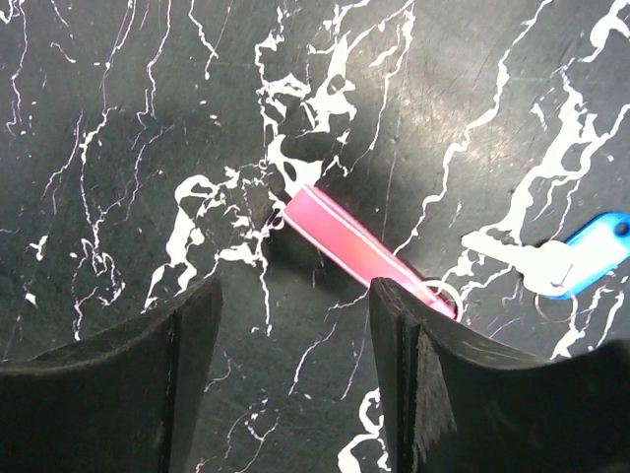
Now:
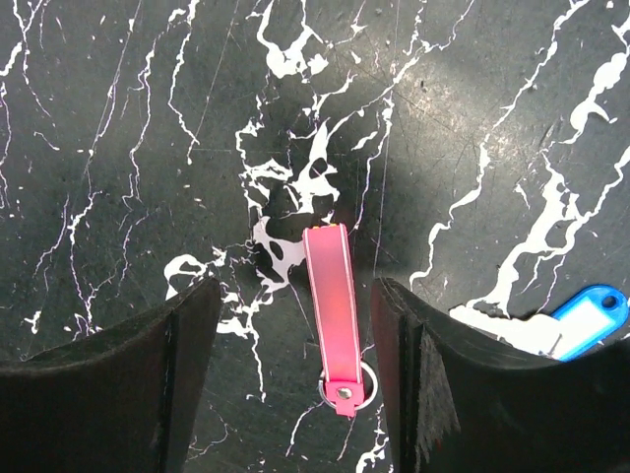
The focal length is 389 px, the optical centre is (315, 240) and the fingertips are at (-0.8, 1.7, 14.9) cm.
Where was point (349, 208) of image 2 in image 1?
[366, 127]
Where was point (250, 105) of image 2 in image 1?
[271, 18]
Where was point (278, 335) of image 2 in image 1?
[287, 262]
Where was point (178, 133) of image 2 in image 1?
[197, 46]
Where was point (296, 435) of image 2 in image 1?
[301, 371]
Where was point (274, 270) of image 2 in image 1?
[286, 192]
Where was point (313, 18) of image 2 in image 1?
out of view
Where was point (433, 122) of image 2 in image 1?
[453, 37]
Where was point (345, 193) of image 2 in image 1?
[361, 111]
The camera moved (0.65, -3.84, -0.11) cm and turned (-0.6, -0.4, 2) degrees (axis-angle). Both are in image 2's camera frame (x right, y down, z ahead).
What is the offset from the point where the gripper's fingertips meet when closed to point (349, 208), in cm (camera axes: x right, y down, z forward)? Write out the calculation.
Same point in image 1: (366, 127)
Lens distortion: small
Without the rotation = (366, 127) rotated by (0.6, 0.4, -2) degrees = (365, 121)
Shift in y = 121 - 208 = -87 px
Pixels from centre = 121 - 240 = -119 px
Depth = (focal length × move down - pixels from centre × move ahead) / shift = (389 × (-3.84) - (-119) × (-0.11)) / (-87) = (-1493.76 - 13.09) / (-87) = -1506.85 / (-87) = 17.3 cm
Right of the camera = (x - centre x) × depth / focal length = (349 - 315) × 17.3 / 389 = 1.5 cm
Down from the camera = (y - centre y) × depth / focal length = (208 - 240) × 17.3 / 389 = -1.4 cm
Offset = (right, down, depth) - fingertips = (1.5, -1.4, 17.3) - (-0.8, 1.7, 14.9) = (2.3, -3.1, 2.4) cm
Between the fingers? no
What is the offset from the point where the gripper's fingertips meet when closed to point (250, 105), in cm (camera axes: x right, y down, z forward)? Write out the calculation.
Same point in image 1: (271, 18)
Lens distortion: small
Without the rotation = (271, 18) rotated by (0.6, 0.4, -2) degrees = (266, 14)
Shift in y = 14 - 105 = -91 px
Pixels from centre = 14 - 240 = -226 px
Depth = (focal length × move down - pixels from centre × move ahead) / shift = (389 × (-3.84) - (-226) × (-0.11)) / (-91) = (-1493.76 - 24.86) / (-91) = -1518.62 / (-91) = 16.7 cm
Right of the camera = (x - centre x) × depth / focal length = (250 - 315) × 16.7 / 389 = -2.8 cm
Down from the camera = (y - centre y) × depth / focal length = (105 - 240) × 16.7 / 389 = -5.8 cm
Offset = (right, down, depth) - fingertips = (-2.8, -5.8, 16.7) - (-0.8, 1.7, 14.9) = (-2.0, -7.5, 1.8) cm
Between the fingers? no
